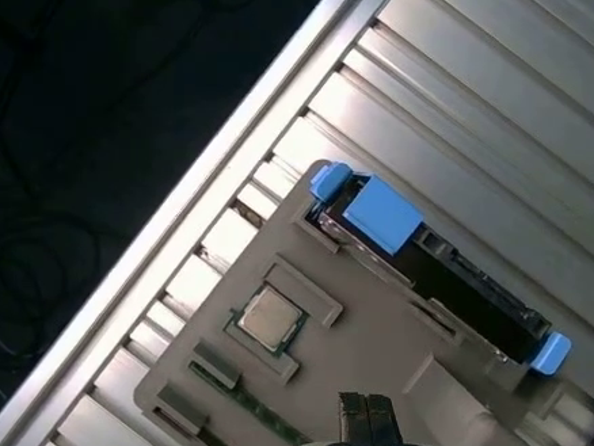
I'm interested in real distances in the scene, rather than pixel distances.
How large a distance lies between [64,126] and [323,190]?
1130mm

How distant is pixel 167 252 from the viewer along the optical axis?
372mm

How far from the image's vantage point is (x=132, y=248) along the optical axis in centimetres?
37.0

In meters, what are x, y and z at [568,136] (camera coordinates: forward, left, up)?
(0.363, -0.191, 0.061)

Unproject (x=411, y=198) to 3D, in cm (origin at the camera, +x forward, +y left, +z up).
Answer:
(36.8, -7.9, 1.7)

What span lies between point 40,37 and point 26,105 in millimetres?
152

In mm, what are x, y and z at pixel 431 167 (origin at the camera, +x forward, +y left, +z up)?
(366, -94, 39)

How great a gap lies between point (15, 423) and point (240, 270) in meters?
0.18

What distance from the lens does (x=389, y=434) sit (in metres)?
0.13

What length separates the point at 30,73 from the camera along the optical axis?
1.19 m

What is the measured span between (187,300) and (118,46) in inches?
38.55

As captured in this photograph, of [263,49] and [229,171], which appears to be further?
[263,49]

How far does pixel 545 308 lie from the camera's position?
36.2cm

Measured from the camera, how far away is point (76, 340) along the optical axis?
1.218 ft

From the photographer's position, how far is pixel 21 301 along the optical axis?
1204 millimetres

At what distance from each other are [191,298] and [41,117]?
0.99 m

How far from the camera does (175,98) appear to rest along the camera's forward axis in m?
1.18

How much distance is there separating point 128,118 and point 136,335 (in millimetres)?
904

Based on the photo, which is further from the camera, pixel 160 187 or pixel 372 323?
pixel 160 187

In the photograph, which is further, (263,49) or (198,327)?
(263,49)

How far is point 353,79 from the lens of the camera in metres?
0.37
